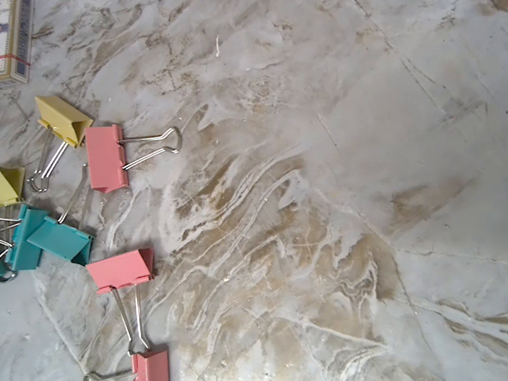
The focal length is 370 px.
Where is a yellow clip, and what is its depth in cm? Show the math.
Pixel: (69, 123)
Edge pixels: (36, 103), (84, 134)
Apparent size = √((84 − 36)² + (134 − 103)²) = 57 px
Real size ≈ 5.3 cm
Distance from the camera = focal length × real size / apparent size = 370 × 5.3 / 57 = 34.4 cm
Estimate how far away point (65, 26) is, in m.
0.348
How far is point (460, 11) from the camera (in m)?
0.256
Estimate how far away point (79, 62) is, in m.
0.339
